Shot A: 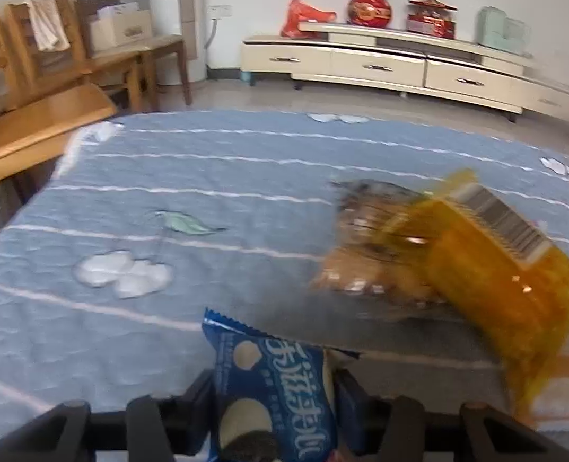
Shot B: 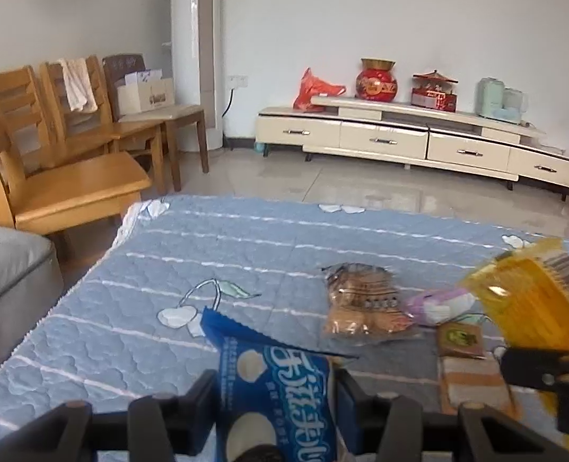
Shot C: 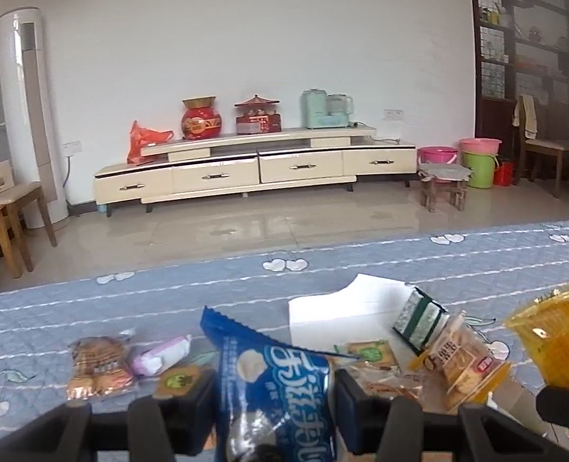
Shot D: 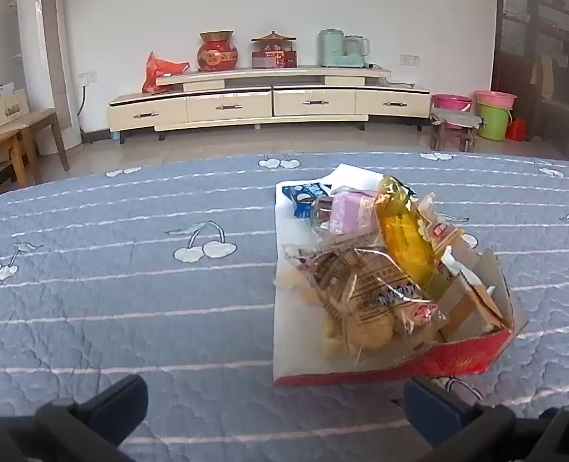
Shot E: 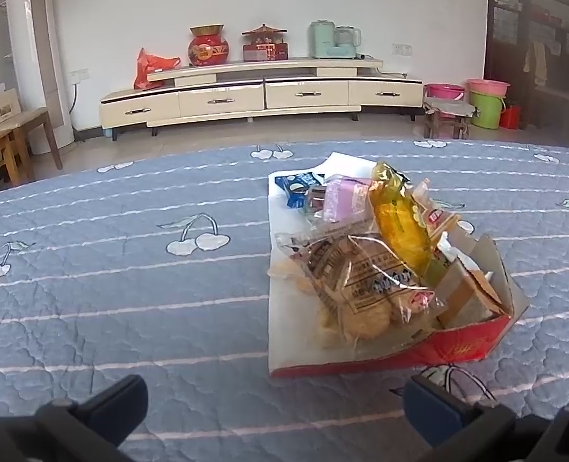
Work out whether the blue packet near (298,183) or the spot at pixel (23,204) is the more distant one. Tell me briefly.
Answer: Probably the spot at pixel (23,204).
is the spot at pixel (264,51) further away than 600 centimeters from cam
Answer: No.
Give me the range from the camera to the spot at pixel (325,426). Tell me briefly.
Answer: Its depth is about 21.8 centimeters.
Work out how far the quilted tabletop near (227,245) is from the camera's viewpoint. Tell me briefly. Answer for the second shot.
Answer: I'd say 46.6 centimeters.
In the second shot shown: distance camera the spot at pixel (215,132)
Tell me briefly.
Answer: It's roughly 268.7 centimeters from the lens.
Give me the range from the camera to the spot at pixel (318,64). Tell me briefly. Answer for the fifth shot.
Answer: It's roughly 241.2 centimeters from the lens.
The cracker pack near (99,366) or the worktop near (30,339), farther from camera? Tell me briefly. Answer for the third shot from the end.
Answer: The worktop is the more distant one.
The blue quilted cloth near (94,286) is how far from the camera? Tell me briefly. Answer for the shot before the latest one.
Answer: 35.9 centimeters from the camera.
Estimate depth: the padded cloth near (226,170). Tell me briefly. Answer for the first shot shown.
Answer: Maybe 32.9 centimeters.
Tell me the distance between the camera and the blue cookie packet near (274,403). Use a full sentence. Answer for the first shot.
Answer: The camera is 11.1 centimeters from the blue cookie packet near (274,403).
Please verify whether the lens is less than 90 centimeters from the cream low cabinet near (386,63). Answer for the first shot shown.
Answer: No.
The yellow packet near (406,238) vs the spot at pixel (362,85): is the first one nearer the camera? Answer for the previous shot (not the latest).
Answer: Yes.
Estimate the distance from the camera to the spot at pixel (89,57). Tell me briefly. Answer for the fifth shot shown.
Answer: About 235.3 centimeters from the camera.
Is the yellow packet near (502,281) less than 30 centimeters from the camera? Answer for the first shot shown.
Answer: Yes.
